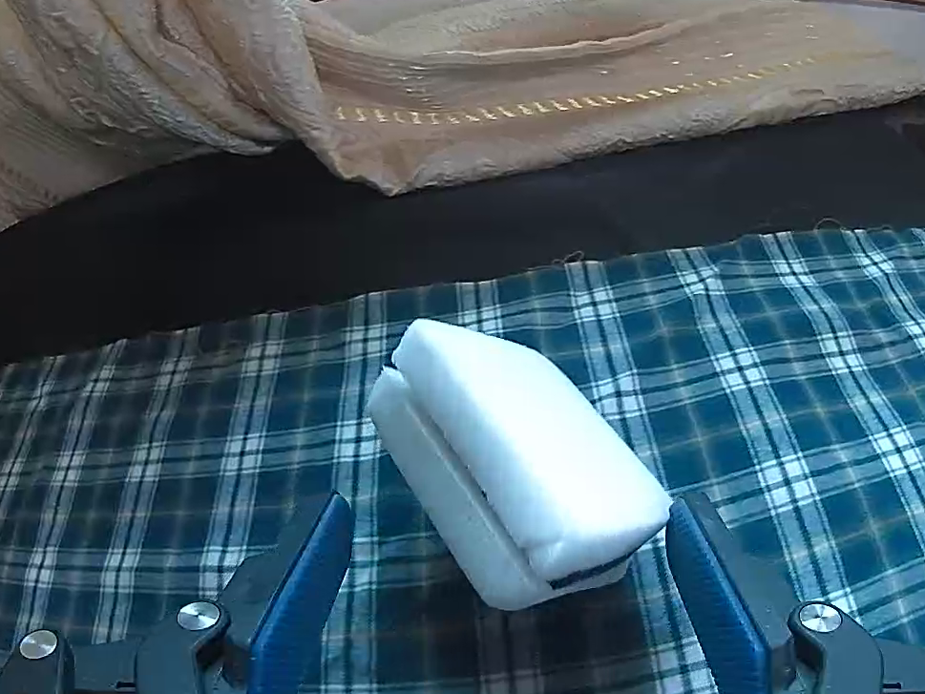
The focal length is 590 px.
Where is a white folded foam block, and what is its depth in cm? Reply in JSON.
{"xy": [515, 461], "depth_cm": 9.9}
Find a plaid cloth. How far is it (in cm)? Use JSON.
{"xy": [887, 385], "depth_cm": 15.7}
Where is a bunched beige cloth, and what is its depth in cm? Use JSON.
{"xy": [600, 51], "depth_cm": 24.2}
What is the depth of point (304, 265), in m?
0.223
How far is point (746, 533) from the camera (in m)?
0.135
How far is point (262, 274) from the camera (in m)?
0.223
